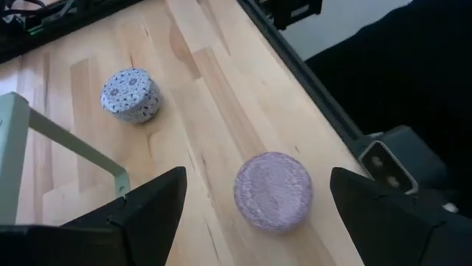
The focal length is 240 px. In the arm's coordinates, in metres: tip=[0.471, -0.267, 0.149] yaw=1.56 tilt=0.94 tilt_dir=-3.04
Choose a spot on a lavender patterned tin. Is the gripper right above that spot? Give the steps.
Lavender patterned tin: at (274, 191)
Going straight down, the gripper lands at: (268, 220)
Gap right in the picture ≈ 0.007 m
Gap up in the picture ≈ 0.020 m
Picture right, in the arm's axes = (cos(yaw), sin(yaw)) = (cos(1.56), sin(1.56)) = (0.011, 1.000)
Picture up, in the arm's axes = (-sin(yaw), cos(yaw)) = (-1.000, 0.011)
Move = gap right * picture right + gap up * picture up = 0.007 * (0.011, 1.000) + 0.020 * (-1.000, 0.011) = (-0.020, 0.007) m
Goal = tip + move = (0.471, -0.267) + (-0.020, 0.007) = (0.451, -0.260) m
Length of the move = sqrt((-0.020)^2 + 0.007^2) = 0.021 m
Lined up (within 0.02 m)? 0.021 >= 0.02, so no
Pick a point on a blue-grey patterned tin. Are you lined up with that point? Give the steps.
Blue-grey patterned tin: at (130, 94)
Going straight down, the gripper lands at: (268, 220)
Gap right in the picture ≈ -0.136 m
Gap up in the picture ≈ 0.133 m
Picture right, in the arm's axes = (cos(yaw), sin(yaw)) = (cos(1.56), sin(1.56)) = (0.011, 1.000)
Picture up, in the arm's axes = (-sin(yaw), cos(yaw)) = (-1.000, 0.011)
Move = gap right * picture right + gap up * picture up = -0.136 * (0.011, 1.000) + 0.133 * (-1.000, 0.011) = (-0.134, -0.135) m
Goal = tip + move = (0.471, -0.267) + (-0.134, -0.135) = (0.337, -0.402) m
Length of the move = sqrt((-0.134)^2 + (-0.135)^2) = 0.190 m
Lined up (within 0.02 m)? 0.190 >= 0.02, so no
